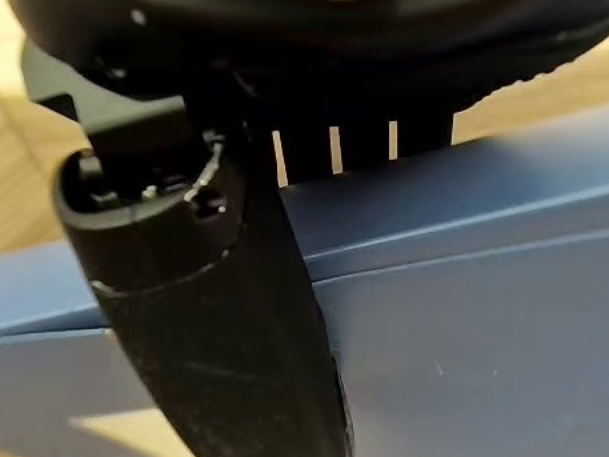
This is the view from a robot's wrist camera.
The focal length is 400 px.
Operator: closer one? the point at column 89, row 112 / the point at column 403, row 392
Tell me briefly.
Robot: the point at column 89, row 112
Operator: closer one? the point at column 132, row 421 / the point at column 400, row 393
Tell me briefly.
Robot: the point at column 400, row 393
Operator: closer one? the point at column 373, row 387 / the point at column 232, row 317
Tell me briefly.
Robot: the point at column 232, row 317
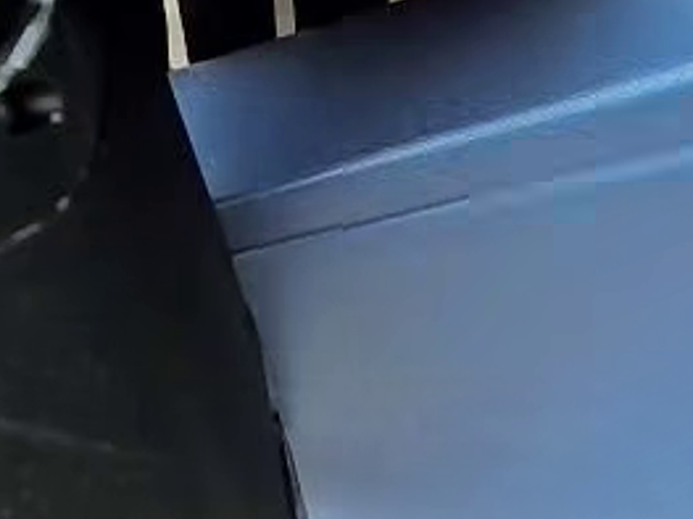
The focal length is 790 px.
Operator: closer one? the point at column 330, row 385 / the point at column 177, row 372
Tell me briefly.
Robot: the point at column 177, row 372
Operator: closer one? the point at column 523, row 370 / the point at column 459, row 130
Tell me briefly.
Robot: the point at column 459, row 130
